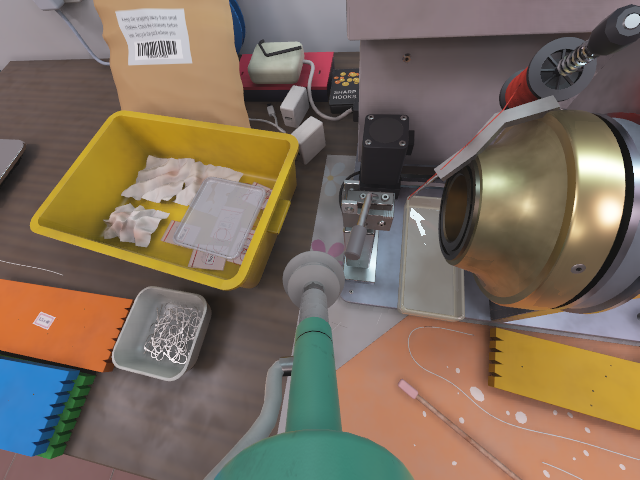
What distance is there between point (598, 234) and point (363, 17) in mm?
178

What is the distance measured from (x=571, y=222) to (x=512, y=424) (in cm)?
20.7

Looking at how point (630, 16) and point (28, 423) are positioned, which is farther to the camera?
point (28, 423)

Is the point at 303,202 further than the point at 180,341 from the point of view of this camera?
Yes

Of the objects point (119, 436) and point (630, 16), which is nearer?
point (630, 16)

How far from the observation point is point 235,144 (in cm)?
31.5

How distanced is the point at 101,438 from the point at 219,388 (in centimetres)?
12.3

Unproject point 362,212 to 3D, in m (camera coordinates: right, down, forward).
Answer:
(0.024, -0.016, 0.149)

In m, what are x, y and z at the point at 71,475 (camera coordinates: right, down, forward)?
(-0.858, 0.813, 0.900)

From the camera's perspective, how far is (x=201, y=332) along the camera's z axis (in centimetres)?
26.4

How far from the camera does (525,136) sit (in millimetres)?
136

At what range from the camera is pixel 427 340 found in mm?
253

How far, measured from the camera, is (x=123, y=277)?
322 millimetres

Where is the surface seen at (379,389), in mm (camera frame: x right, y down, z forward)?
(55, 139, 242)

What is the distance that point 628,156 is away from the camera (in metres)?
0.11

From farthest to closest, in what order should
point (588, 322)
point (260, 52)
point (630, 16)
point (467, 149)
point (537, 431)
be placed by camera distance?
point (260, 52)
point (588, 322)
point (537, 431)
point (467, 149)
point (630, 16)

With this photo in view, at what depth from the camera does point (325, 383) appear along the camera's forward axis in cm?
9.0

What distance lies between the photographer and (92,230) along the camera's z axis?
13.10 inches

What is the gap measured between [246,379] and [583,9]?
37.0 cm

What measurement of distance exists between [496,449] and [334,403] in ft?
0.74

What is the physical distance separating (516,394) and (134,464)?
354 mm

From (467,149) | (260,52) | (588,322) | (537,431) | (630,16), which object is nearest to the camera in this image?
(630,16)

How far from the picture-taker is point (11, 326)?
0.30 meters
